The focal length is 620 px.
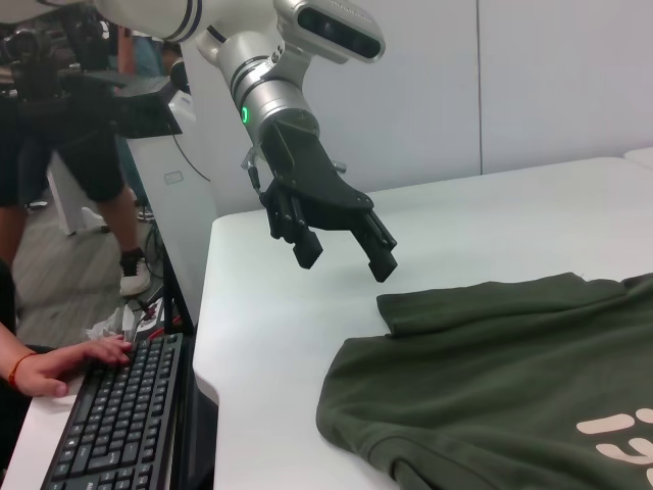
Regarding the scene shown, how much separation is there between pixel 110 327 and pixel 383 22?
1.55 m

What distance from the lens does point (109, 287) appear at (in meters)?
2.58

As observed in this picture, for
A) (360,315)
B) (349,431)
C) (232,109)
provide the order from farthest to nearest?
(232,109)
(360,315)
(349,431)

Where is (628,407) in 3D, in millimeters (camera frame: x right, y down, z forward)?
(191, 104, 405)

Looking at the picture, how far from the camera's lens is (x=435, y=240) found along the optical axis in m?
0.70

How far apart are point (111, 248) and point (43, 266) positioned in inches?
12.04

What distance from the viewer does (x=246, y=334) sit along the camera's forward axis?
553mm

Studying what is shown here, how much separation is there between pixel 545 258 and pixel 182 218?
4.220 feet

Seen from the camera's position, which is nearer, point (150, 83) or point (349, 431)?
point (349, 431)

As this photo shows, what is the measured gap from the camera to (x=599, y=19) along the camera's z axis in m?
0.82

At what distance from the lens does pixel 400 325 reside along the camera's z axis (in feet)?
1.68

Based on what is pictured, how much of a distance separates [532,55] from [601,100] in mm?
128

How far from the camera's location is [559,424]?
400 mm

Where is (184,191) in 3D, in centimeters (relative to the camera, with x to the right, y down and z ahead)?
(-40.8, -15.3, 170.5)

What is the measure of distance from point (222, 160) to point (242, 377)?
43.3 cm

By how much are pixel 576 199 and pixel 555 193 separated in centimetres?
3.4

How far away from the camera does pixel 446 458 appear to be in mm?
354

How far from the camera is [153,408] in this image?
77.3 centimetres

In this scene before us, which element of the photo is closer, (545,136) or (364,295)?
(364,295)

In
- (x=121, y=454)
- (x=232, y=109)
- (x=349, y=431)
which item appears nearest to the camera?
(x=349, y=431)

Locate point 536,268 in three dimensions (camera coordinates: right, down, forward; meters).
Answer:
(0.198, 0.021, 0.606)

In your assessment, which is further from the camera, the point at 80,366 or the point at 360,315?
the point at 80,366

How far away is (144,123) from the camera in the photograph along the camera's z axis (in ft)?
5.33
